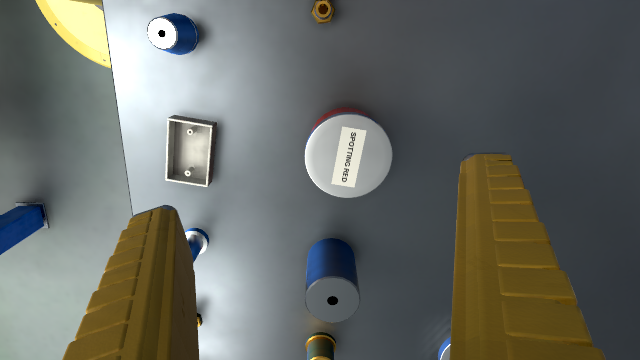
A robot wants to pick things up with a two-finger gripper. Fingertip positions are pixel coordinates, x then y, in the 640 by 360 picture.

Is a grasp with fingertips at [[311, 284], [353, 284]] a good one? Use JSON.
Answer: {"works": false, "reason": "too_narrow"}

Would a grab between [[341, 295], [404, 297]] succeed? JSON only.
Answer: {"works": false, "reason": "finger_hits_object"}

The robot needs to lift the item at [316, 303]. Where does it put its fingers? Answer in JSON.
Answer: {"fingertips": [[295, 280], [369, 278]]}

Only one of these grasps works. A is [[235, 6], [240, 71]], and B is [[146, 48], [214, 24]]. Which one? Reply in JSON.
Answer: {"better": "B", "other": "misses"}

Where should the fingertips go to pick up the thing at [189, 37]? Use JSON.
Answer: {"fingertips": [[176, 1], [181, 65]]}

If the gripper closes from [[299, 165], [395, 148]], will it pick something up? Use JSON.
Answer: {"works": true}

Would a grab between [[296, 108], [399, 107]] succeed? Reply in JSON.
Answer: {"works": false, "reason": "slips"}

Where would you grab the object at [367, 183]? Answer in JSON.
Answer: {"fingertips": [[297, 158], [395, 135]]}

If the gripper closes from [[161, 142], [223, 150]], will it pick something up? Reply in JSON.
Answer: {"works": true}

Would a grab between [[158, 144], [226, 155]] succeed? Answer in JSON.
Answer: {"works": true}

